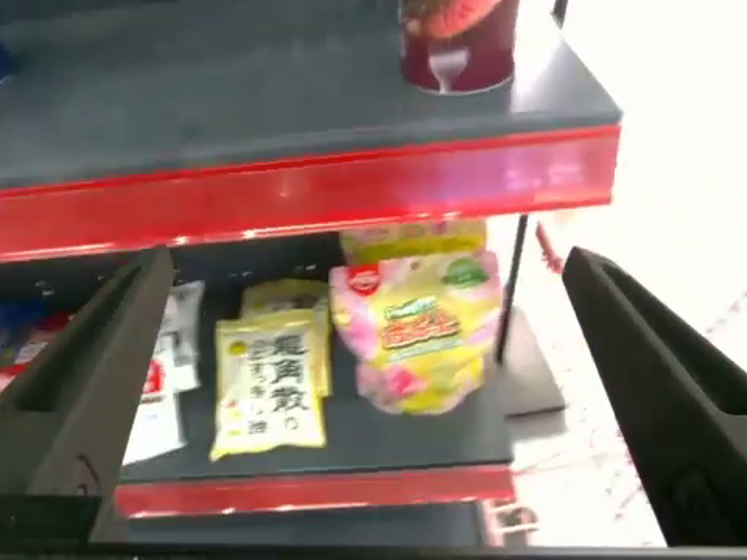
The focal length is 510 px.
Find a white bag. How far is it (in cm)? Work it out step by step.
Location: (274, 381)
Edges: (264, 315), (267, 450)
Size in pixels = √((267 − 264)² + (450 − 315)²) = 135 px
Actual size ≈ 17.5 cm
Distance = focal length × actual size / size in pixels = 510 × 17.5 / 135 = 66.1 cm
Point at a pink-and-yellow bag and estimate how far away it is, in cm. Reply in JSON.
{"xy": [422, 327], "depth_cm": 53.5}
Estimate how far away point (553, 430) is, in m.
1.07
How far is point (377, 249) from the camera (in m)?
0.58
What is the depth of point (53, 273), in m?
0.76
